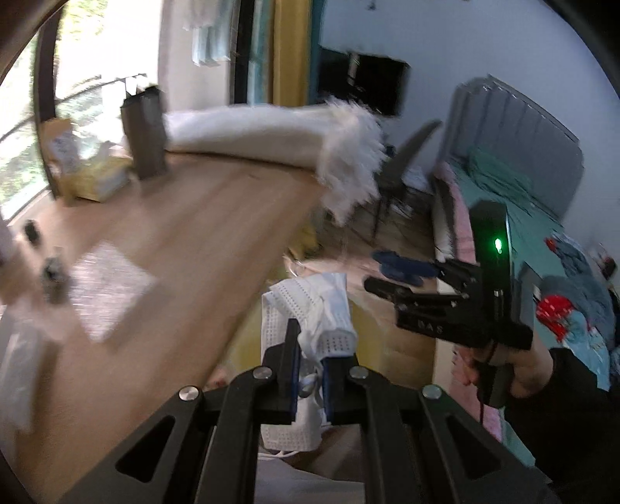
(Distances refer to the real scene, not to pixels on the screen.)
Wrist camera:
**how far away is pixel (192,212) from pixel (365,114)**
28.5 cm

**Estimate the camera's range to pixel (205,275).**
20.8 cm

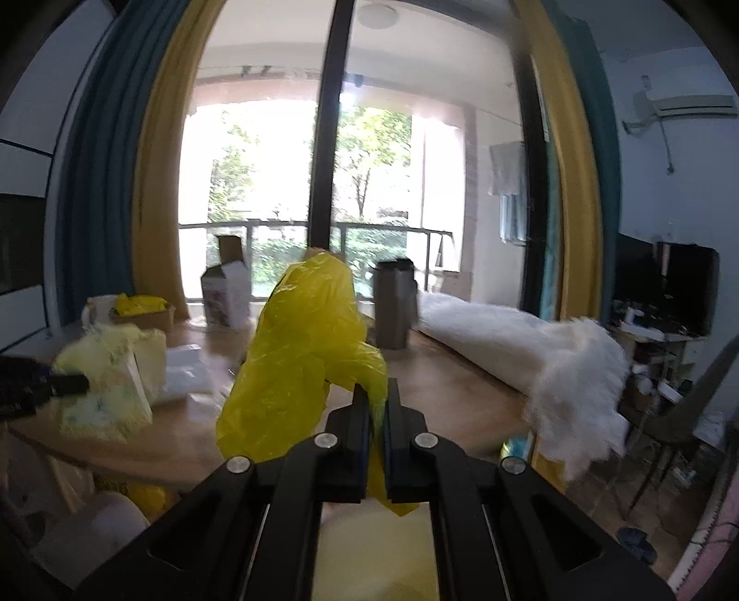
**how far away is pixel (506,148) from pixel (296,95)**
139.8 cm

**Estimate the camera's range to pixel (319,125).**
70.6 cm

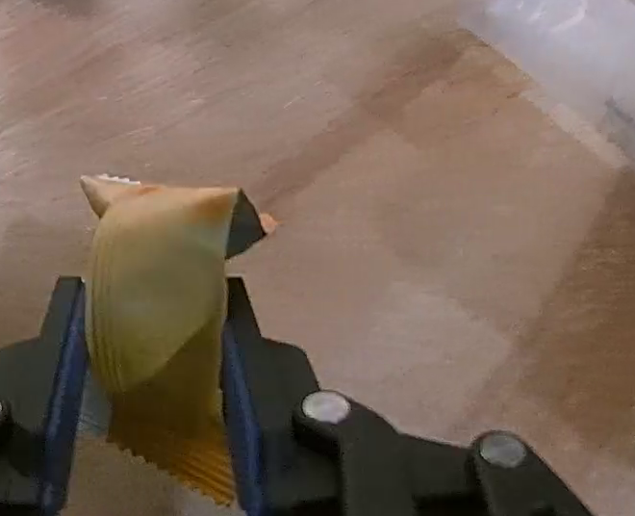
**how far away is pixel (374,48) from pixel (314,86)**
4.4 cm

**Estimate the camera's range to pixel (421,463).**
8.1 cm

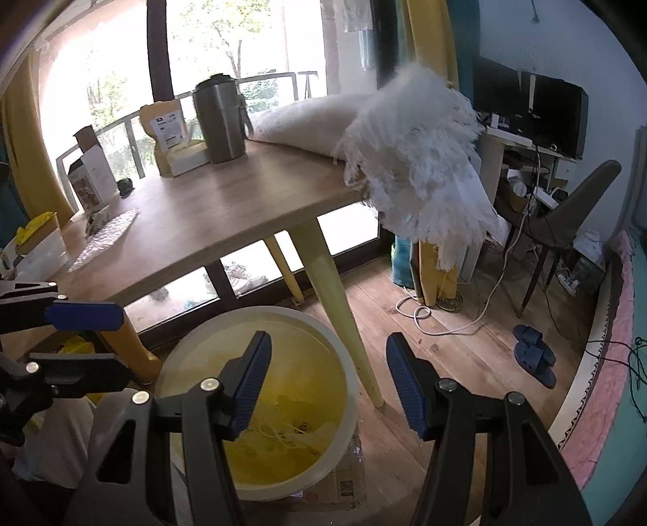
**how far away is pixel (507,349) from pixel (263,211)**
106.2 cm

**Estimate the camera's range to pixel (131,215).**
27.6 cm

